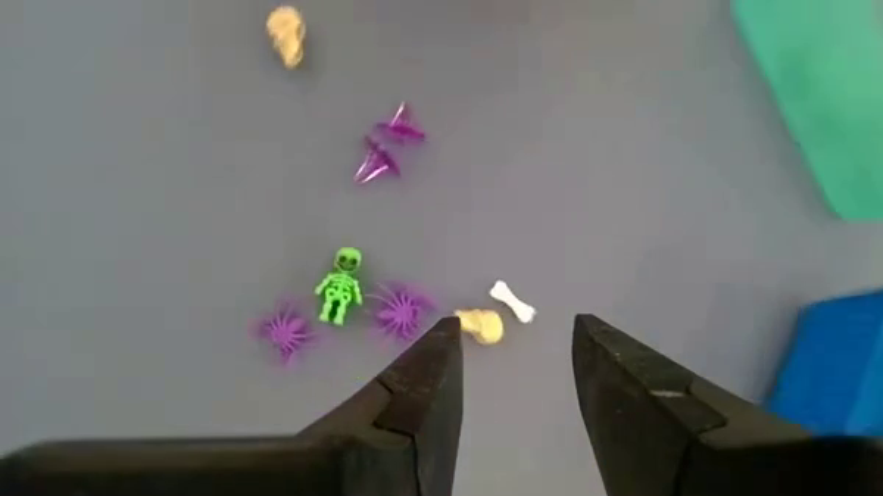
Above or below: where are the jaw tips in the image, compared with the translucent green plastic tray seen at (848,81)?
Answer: below
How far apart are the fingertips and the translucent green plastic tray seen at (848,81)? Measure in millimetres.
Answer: approximately 266 millimeters
